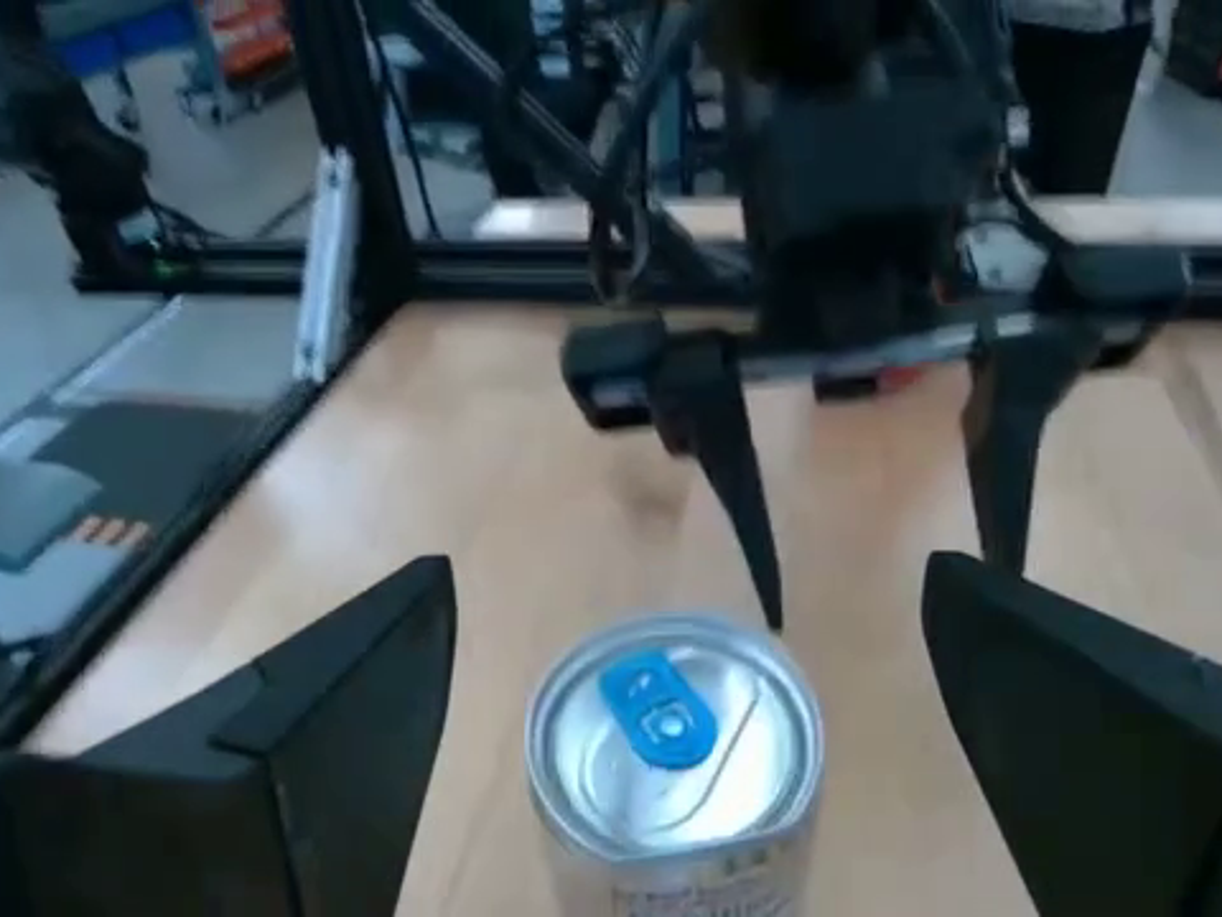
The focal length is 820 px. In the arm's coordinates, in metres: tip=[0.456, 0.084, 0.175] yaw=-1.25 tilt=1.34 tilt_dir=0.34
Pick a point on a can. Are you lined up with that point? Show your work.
Can: at (675, 739)
Where the gripper would land if lowered straight down: (697, 794)
Gap right in the picture ≈ -0.003 m
Gap up in the picture ≈ 0.009 m
Picture right, in the arm's axes = (cos(yaw), sin(yaw)) = (cos(-1.25), sin(-1.25)) = (0.315, -0.949)
Picture up, in the arm's axes = (-sin(yaw), cos(yaw)) = (0.949, 0.315)
Move = gap right × picture right + gap up × picture up = -0.003 × (0.315, -0.949) + 0.009 × (0.949, 0.315) = (0.008, 0.006) m
Goal = tip + move = (0.456, 0.084) + (0.008, 0.006) = (0.464, 0.090) m
Length of the move = √(0.008² + 0.006²) = 0.010 m
Lined up (within 0.02 m)? 0.010 < 0.02, so yes
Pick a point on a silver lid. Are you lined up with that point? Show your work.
Silver lid: at (637, 811)
Where the gripper would land if lowered straight down: (697, 794)
Gap right in the picture ≈ -0.010 m
Gap up in the picture ≈ -0.002 m
Picture right, in the arm's axes = (cos(yaw), sin(yaw)) = (cos(-1.25), sin(-1.25)) = (0.315, -0.949)
Picture up, in the arm's axes = (-sin(yaw), cos(yaw)) = (0.949, 0.315)
Move = gap right × picture right + gap up × picture up = -0.010 × (0.315, -0.949) + (-0.002) × (0.949, 0.315) = (-0.005, 0.009) m
Goal = tip + move = (0.456, 0.084) + (-0.005, 0.009) = (0.451, 0.093) m
Length of the move = √((-0.005)² + 0.009²) = 0.010 m
Lined up (within 0.02 m)? 0.010 < 0.02, so yes
